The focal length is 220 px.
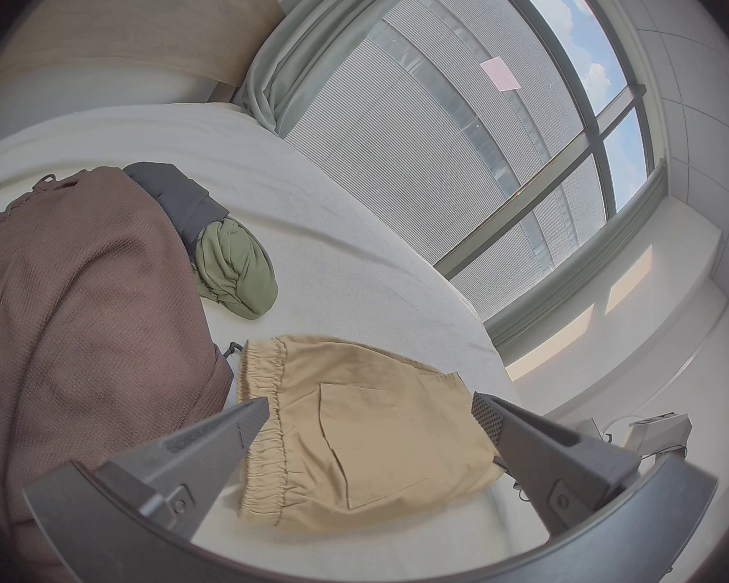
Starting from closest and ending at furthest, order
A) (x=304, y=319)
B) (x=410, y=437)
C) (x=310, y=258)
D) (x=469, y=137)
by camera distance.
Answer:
(x=410, y=437)
(x=304, y=319)
(x=310, y=258)
(x=469, y=137)

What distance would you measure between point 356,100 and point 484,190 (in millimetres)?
935

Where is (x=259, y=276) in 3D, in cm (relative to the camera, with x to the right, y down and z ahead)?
(-12.1, -1.7, 23.7)

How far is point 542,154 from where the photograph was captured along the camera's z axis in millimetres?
1047

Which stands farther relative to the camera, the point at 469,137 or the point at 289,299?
the point at 469,137

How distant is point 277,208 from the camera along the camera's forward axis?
1.370 feet

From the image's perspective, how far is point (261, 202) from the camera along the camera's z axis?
0.386m

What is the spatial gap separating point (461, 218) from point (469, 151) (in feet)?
1.424

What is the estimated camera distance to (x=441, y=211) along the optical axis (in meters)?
1.293

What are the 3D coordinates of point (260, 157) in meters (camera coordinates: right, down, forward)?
(-0.302, -0.389, 0.529)

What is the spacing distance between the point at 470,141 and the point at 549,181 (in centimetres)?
61.8

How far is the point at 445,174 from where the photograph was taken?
114.2cm

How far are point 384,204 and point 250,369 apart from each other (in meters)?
1.244

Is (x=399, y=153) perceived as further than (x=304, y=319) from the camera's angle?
Yes

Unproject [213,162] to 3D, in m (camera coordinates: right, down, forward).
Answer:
(-0.310, -0.264, 0.346)

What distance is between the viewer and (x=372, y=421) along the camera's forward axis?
0.219 meters

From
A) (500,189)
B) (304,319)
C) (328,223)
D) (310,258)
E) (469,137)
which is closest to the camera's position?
(304,319)

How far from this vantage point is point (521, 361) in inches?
67.03

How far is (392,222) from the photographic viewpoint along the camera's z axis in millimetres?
1318

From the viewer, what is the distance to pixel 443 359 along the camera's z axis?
541 millimetres

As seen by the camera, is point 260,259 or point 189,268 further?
point 260,259

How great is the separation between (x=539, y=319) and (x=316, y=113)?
2.306 meters

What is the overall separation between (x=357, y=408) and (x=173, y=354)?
0.184 m
